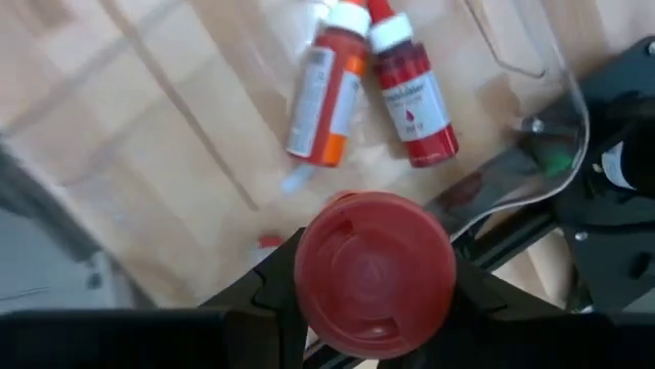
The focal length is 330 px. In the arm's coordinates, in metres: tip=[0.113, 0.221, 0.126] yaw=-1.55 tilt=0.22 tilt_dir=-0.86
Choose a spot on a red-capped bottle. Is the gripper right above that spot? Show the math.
Red-capped bottle: pixel (375, 272)
Going straight down, the gripper lands at: (360, 242)
Gap right in the image ~ -0.006 m, after correcting for the viewing angle (in raw pixels, the point is right of the landing spot)
Gap up in the image ~ 0.007 m, after correcting for the viewing angle (in raw pixels, the point is below the landing spot)
Image right, in the arm's axes = (cos(yaw), sin(yaw)) = (cos(-1.55), sin(-1.55)) = (0.021, -1.000)
Image up, in the arm's axes = (-sin(yaw), cos(yaw)) = (1.000, 0.021)
Move = gap right * image right + gap up * image up = -0.006 * (0.021, -1.000) + 0.007 * (1.000, 0.021) = (0.007, 0.006) m
Target = tip + move = (0.113, 0.221) + (0.007, 0.006) = (0.120, 0.227) m
Distance to move = sqrt(0.007**2 + 0.006**2) = 0.009 m
Lined up (within 0.02 m)? 0.009 < 0.02, so yes
